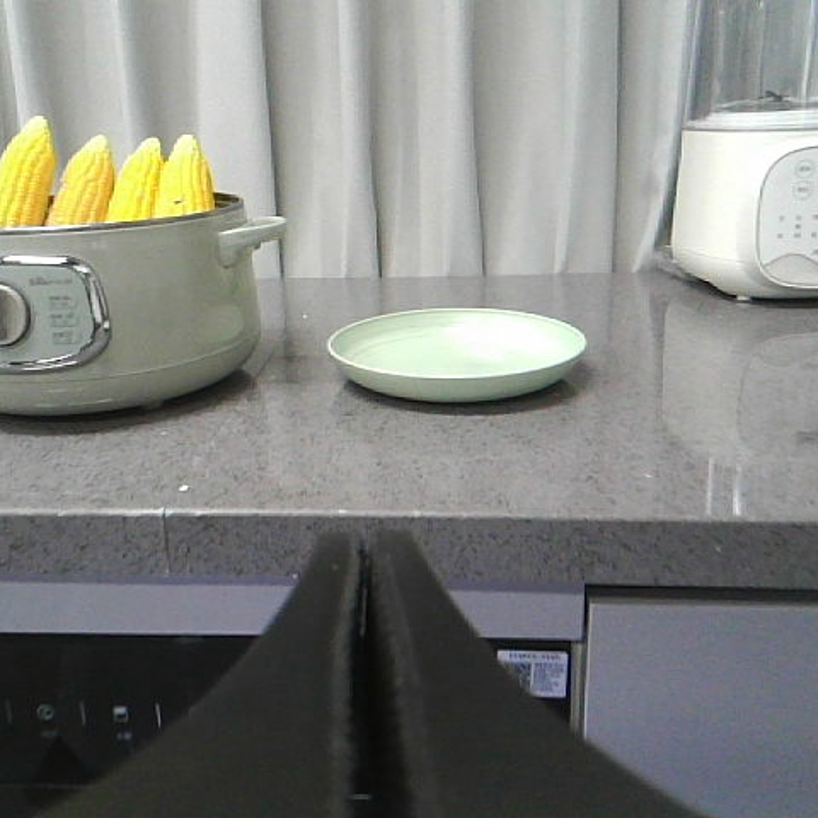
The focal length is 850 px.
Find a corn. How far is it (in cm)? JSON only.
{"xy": [97, 179], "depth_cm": 68.6}
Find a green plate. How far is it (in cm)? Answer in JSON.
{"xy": [457, 353], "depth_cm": 69.3}
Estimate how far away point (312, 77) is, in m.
1.007
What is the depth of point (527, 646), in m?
0.471
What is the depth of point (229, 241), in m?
0.584
